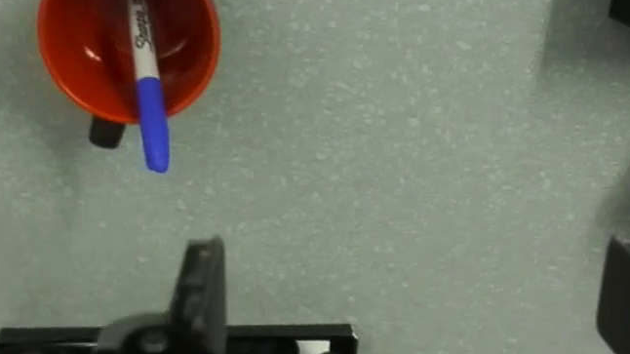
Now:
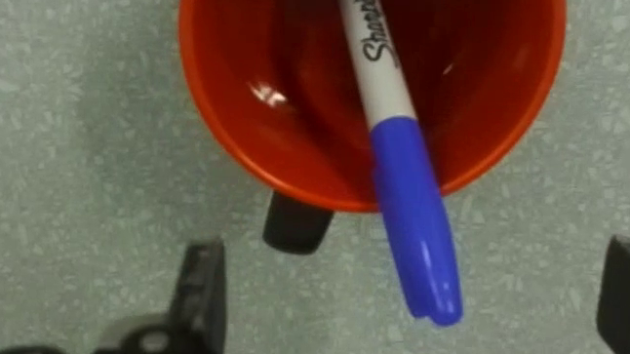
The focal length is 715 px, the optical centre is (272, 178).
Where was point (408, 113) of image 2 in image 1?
[154, 75]
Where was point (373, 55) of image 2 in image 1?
[139, 44]
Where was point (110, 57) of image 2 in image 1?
[2, 34]
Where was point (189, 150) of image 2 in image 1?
[52, 91]
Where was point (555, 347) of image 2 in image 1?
[274, 211]
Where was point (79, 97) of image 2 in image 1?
out of view
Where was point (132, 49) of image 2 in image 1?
[15, 29]
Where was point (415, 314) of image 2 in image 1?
[148, 167]
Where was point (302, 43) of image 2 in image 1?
[117, 31]
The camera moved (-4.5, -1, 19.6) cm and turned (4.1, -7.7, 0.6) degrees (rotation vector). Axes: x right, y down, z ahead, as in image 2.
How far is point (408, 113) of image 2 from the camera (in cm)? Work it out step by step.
Same point in image 1: (154, 75)
Lens distortion: small
Corrected for the turn = (154, 75) rotated by (-4.1, 7.7, -0.6) degrees = (251, 129)
Parallax in x = 251 - 408 = -157 px
Pixels from centre = 251 - 272 = -21 px
Depth = (focal length * move right - pixels from centre * move ahead) / parallax = (715 * (-4.5) - (-21) * 19.6) / (-157) = (-3217.5 - (-411.6)) / (-157) = -2805.9 / (-157) = 17.9 cm
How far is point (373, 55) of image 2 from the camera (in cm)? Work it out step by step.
Same point in image 1: (139, 44)
Lens distortion: small
Corrected for the turn = (139, 44) rotated by (-4.1, 7.7, -0.6) degrees = (236, 99)
Parallax in x = 236 - 373 = -137 px
Pixels from centre = 236 - 272 = -36 px
Depth = (focal length * move right - pixels from centre * move ahead) / parallax = (715 * (-4.5) - (-36) * 19.6) / (-137) = (-3217.5 - (-705.6)) / (-137) = -2511.9 / (-137) = 18.3 cm
